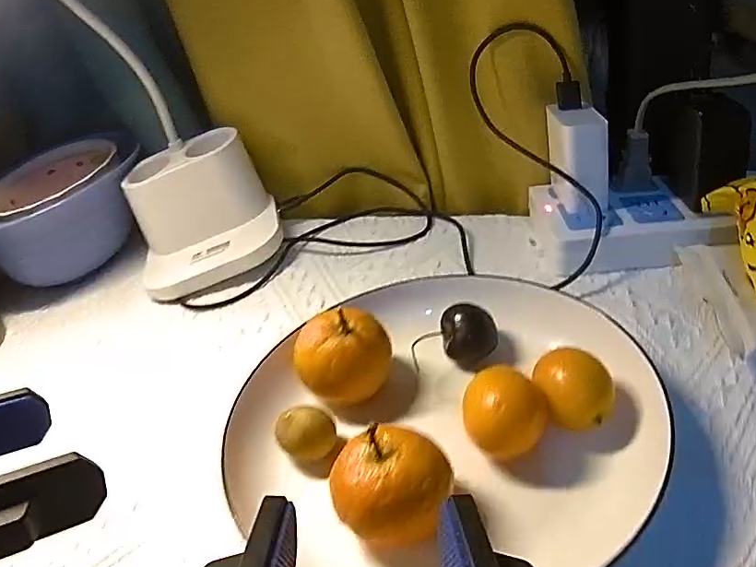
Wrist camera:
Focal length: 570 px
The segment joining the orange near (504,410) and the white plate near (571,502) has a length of 44 mm.
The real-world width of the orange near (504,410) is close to 34 mm.
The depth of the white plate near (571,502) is 201 mm.
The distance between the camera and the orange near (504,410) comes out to 205 mm.
